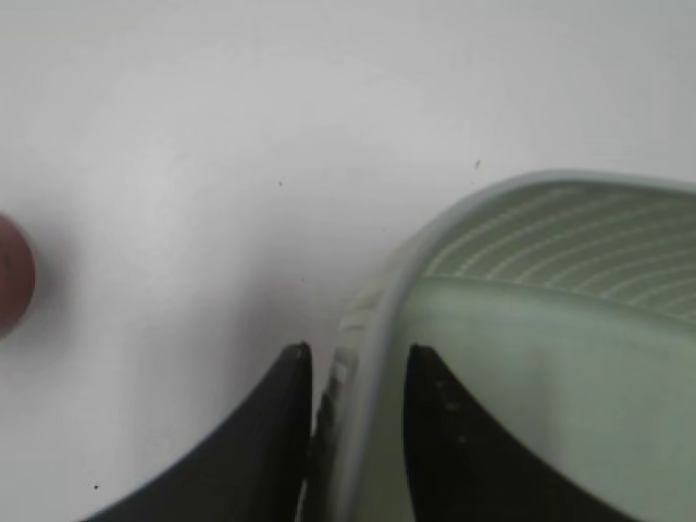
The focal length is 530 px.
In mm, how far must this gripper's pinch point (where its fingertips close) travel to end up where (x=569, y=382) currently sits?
106

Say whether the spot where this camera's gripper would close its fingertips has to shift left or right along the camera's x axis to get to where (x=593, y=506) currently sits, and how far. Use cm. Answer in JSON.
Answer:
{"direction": "right", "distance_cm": 2.7}

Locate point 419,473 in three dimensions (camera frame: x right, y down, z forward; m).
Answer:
(0.013, 0.043, 0.102)

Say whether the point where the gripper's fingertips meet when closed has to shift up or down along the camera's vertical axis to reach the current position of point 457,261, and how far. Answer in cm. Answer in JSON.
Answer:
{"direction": "up", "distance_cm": 2.7}

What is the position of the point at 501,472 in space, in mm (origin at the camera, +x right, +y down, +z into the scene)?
(20, 30, 72)

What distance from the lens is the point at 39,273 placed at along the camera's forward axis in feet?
0.70

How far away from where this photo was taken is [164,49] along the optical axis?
22.5 cm

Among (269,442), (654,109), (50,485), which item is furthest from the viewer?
(654,109)

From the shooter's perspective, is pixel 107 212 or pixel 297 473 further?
pixel 107 212

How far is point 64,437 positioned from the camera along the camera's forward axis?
0.21 meters

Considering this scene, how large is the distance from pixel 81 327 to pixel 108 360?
0.056 ft

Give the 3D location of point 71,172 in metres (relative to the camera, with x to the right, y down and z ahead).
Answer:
(-0.113, -0.030, 0.218)

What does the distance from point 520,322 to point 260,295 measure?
106 millimetres

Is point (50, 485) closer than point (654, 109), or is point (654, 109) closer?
point (50, 485)

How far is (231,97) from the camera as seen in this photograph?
22.9cm

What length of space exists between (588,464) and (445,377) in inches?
4.71

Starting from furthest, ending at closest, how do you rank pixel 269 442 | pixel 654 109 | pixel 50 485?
pixel 654 109, pixel 50 485, pixel 269 442

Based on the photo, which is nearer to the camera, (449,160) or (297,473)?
(297,473)

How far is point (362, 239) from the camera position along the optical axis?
9.29 inches

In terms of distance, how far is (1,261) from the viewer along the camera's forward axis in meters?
0.19

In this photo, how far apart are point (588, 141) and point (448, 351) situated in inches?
5.40

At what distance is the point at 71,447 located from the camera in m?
0.21

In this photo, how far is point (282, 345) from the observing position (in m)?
0.23

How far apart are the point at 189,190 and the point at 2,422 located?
0.12 m

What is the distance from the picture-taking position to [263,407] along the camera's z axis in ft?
0.29

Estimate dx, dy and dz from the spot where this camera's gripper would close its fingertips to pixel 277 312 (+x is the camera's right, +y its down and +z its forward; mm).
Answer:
(-34, -4, 109)

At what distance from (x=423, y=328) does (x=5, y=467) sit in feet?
0.56
